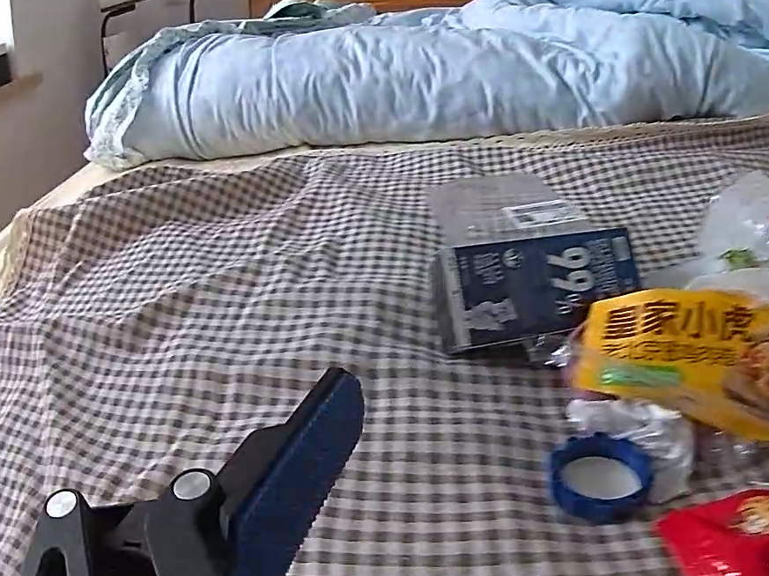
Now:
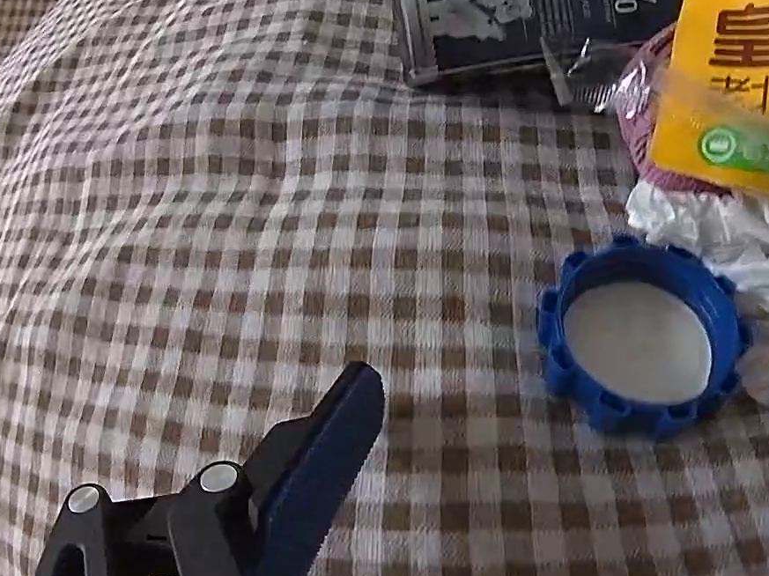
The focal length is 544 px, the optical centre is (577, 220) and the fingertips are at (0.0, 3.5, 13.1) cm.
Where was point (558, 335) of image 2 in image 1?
[557, 479]
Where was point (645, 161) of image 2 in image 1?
[574, 388]
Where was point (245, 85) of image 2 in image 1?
[346, 344]
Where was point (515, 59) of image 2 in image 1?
[508, 340]
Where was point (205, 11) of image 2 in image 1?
[299, 289]
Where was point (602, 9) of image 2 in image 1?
[551, 312]
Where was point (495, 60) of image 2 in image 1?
[498, 341]
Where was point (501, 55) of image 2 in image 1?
[501, 338]
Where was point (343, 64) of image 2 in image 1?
[403, 338]
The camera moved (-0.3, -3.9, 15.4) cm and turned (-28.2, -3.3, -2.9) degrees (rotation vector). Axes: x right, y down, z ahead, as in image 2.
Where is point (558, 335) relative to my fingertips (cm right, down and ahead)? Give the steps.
Match in image 1: (557, 479)
Lens distortion: too large to triangulate
Depth ≈ 12.7 cm
Right of the camera = (x - centre x) * depth / focal length = (558 - 577) * 12.7 / 544 = -0.4 cm
Down from the camera = (y - centre y) * depth / focal length = (335 - 220) * 12.7 / 544 = 2.7 cm
Offset = (right, down, depth) - fingertips = (-0.4, 2.7, 12.7) - (0.0, 3.5, 13.1) = (-0.4, -0.8, -0.4) cm
Between the fingers? yes
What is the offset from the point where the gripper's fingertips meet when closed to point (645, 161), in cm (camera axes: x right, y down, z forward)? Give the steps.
Match in image 1: (574, 388)
Lens distortion: too large to triangulate
Depth ≈ 15.2 cm
Right of the camera = (x - centre x) * depth / focal length = (645 - 577) * 15.2 / 544 = 1.9 cm
Down from the camera = (y - centre y) * depth / focal length = (161 - 220) * 15.2 / 544 = -1.6 cm
Offset = (right, down, depth) - fingertips = (1.9, -1.6, 15.2) - (0.0, 3.5, 13.1) = (1.9, -5.1, 2.1) cm
Between the fingers? no
